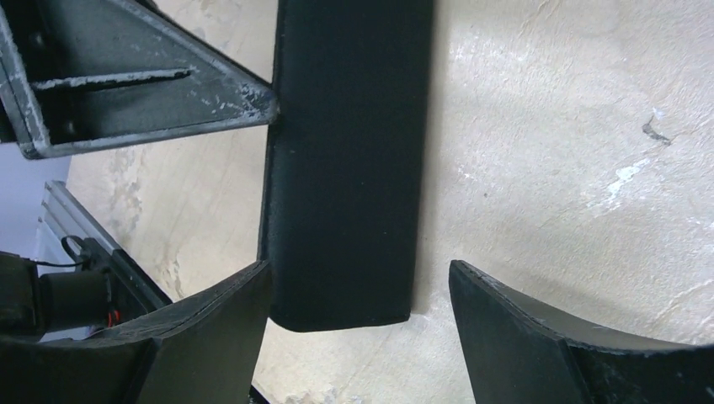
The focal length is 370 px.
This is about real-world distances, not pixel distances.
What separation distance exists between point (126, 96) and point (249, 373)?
0.110 m

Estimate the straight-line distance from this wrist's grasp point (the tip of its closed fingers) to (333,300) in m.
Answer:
0.038

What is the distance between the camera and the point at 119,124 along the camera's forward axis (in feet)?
0.450

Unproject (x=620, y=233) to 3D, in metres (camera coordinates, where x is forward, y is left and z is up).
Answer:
(0.160, -0.113, -0.012)

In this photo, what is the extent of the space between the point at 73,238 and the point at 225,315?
47.9cm

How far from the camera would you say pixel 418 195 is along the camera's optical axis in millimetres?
211

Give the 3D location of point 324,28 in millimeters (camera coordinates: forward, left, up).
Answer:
(178, 19, 88)

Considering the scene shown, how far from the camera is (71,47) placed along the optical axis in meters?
0.130

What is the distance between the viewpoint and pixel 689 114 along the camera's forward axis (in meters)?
0.149

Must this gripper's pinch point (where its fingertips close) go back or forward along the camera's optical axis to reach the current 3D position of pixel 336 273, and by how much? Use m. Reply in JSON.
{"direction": "forward", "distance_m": 0.031}

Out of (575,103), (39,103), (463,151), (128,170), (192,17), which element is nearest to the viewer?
(39,103)

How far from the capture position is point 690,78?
150mm

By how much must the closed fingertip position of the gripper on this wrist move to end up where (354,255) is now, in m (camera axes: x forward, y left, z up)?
(0.037, 0.003, 0.002)

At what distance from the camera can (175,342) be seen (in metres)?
0.072

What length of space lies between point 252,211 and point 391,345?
0.159 metres

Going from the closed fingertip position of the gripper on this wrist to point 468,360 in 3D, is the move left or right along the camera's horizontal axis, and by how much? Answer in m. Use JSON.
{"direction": "right", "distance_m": 0.037}

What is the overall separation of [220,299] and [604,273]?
0.161 m

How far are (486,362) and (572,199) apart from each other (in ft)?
0.340

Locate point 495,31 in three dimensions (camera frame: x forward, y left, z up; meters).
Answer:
(0.197, -0.071, 0.095)

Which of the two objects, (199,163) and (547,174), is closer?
(547,174)

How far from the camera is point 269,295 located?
0.459 feet

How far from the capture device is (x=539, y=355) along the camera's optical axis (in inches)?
2.90

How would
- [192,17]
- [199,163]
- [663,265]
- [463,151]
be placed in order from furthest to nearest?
[192,17] → [199,163] → [463,151] → [663,265]

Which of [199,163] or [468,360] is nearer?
[468,360]

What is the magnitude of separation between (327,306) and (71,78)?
136 mm

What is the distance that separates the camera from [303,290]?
0.561 ft

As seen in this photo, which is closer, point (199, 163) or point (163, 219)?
point (199, 163)
